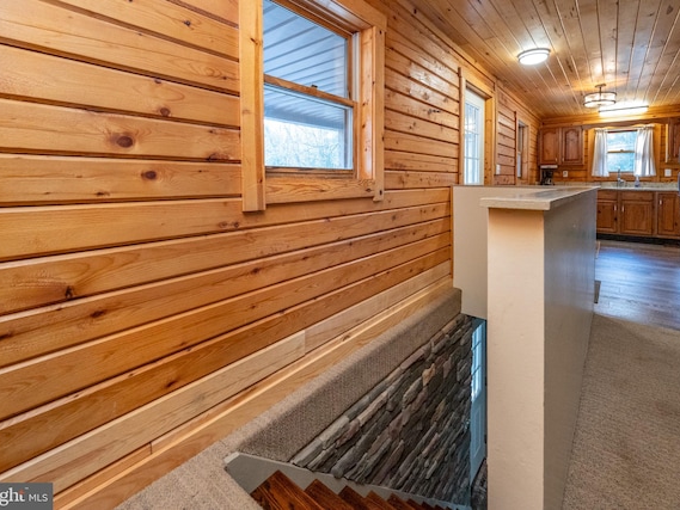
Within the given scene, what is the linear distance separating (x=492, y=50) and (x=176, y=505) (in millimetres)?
4319

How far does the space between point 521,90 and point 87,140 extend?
583 cm

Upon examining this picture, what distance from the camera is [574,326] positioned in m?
2.06

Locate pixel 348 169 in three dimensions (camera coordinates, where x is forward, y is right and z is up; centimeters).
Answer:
(247, 5, 51)

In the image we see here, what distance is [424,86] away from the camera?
317cm

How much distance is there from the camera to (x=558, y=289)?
5.34ft

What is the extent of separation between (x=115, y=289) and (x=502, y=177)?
522 centimetres

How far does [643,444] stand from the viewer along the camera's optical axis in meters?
1.99

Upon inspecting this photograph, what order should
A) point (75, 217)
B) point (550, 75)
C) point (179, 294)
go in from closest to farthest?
1. point (75, 217)
2. point (179, 294)
3. point (550, 75)

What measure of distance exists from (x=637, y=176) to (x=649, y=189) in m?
0.57

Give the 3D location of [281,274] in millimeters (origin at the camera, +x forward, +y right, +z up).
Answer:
(1956, -273, -90)

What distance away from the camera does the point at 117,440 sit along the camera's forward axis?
4.43 feet

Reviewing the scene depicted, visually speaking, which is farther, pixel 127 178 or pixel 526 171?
pixel 526 171

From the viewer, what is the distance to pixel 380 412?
2.46m

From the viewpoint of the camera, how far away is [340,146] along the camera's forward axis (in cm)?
245

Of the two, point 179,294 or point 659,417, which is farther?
point 659,417

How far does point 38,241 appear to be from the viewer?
117 centimetres

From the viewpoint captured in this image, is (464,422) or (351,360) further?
(464,422)

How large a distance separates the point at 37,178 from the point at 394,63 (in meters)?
2.25

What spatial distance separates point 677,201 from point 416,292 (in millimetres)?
6046

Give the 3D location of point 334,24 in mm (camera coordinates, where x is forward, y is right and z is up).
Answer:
(2317, -31, 1290)

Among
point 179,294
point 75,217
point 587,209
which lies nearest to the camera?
point 75,217

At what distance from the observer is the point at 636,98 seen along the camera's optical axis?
618 centimetres
